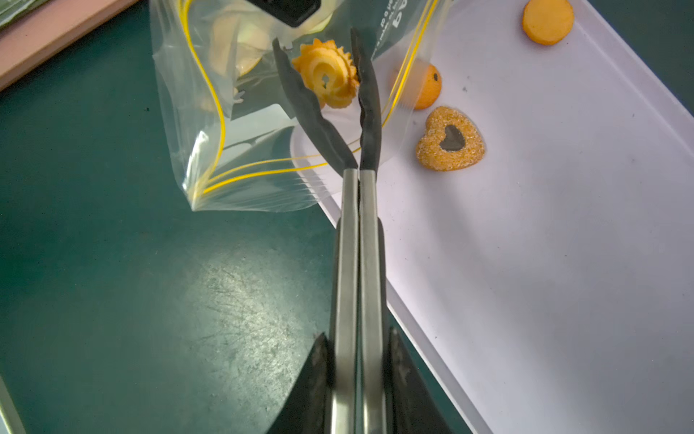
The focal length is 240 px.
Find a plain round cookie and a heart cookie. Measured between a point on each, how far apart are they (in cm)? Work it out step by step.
Plain round cookie: at (548, 21), depth ≈ 20.7 cm
Heart cookie: at (450, 139), depth ≈ 19.9 cm
Difference in the image plane ≈ 13.0 cm
Depth difference = 20.7 - 19.9 = 0.8 cm
Distance = √(difference in the image plane² + depth difference²) = √(13.0² + 0.8²) = 13.0 cm
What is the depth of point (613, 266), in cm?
19.1
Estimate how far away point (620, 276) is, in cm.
19.0
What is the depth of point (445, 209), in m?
0.199
